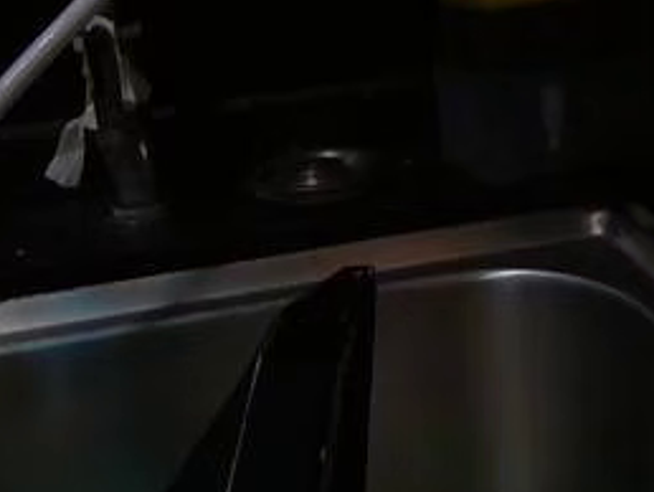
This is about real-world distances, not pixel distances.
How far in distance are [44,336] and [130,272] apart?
51 millimetres

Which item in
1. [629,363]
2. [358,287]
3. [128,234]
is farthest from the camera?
[128,234]

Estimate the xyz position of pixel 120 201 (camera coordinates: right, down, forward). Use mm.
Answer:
(-112, -25, 574)

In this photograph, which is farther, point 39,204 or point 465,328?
point 39,204

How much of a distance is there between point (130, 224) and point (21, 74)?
0.511 ft

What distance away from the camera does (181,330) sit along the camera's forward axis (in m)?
0.530

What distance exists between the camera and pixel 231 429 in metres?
0.083

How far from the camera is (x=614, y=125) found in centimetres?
56.7

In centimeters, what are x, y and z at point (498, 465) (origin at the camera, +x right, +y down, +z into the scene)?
(9.1, 11.6, 55.3)

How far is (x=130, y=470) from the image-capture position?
0.545m

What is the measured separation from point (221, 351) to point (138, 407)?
4.9 cm

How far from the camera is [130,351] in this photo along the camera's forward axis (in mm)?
529

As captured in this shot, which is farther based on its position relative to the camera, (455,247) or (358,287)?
(455,247)

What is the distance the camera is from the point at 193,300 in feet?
1.758

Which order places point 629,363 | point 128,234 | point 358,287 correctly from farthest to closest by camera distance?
point 128,234
point 629,363
point 358,287

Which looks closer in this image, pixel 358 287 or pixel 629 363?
pixel 358 287

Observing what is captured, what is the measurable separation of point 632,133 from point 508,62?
0.287 ft

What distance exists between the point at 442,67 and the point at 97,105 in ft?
0.641

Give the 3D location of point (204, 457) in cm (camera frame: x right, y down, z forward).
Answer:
(-0.9, 1.6, 8.1)

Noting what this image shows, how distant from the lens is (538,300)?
53.2 cm

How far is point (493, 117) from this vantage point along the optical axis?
0.562 meters

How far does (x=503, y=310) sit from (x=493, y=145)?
96 mm

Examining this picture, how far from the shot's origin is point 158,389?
0.536 meters
